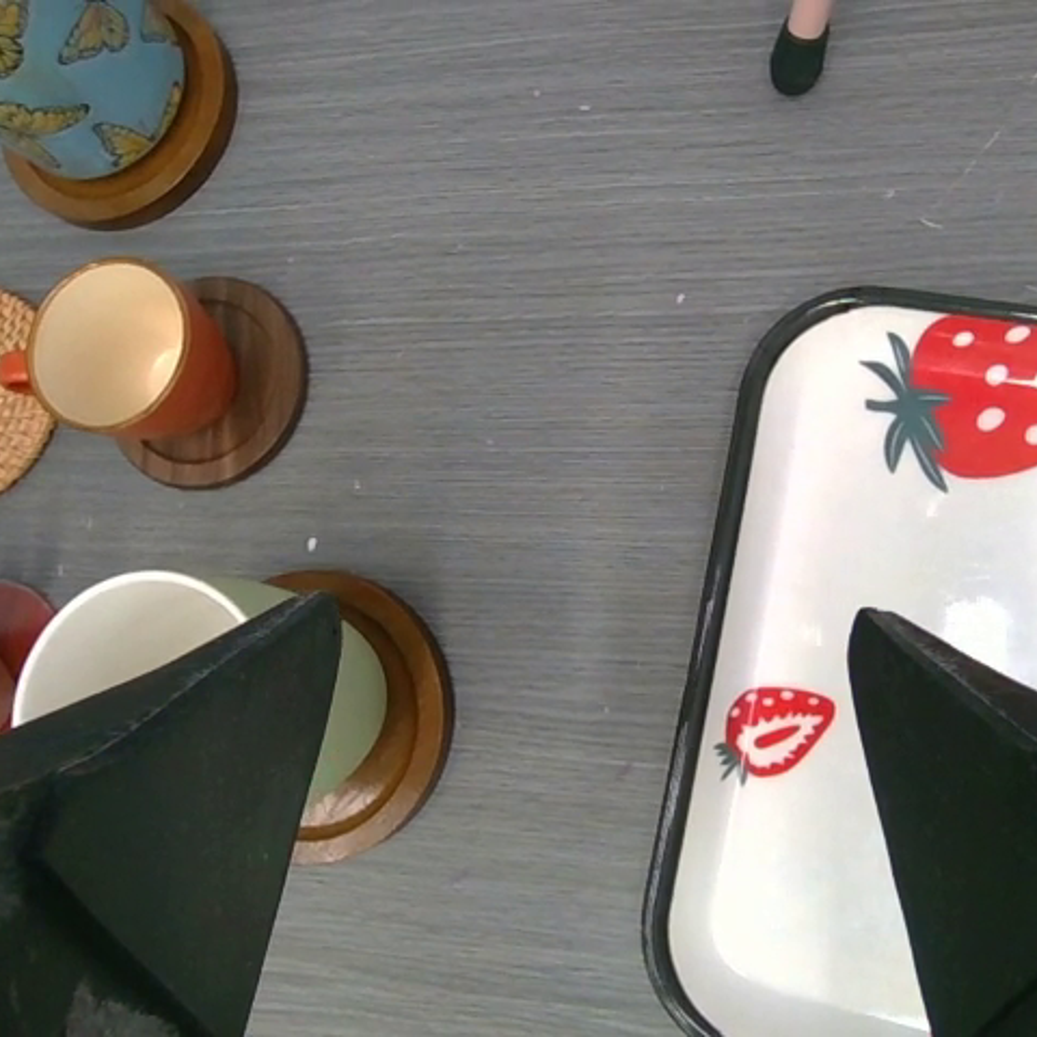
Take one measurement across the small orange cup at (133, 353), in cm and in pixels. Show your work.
True size ≈ 6.0 cm
Edges: (86, 428), (178, 284)
Size in the image = sqrt((178 - 86)^2 + (428 - 284)^2) = 171 px
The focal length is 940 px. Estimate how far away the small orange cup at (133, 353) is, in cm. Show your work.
Depth = focal length * true size / size in the image = 940 * 6.0 / 171 = 33.0 cm
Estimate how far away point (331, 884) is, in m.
0.35
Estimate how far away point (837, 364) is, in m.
0.34
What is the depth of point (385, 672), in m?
0.35
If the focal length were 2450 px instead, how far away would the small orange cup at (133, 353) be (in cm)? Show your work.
Depth = focal length * true size / size in the image = 2450 * 6.0 / 171 = 86.0 cm
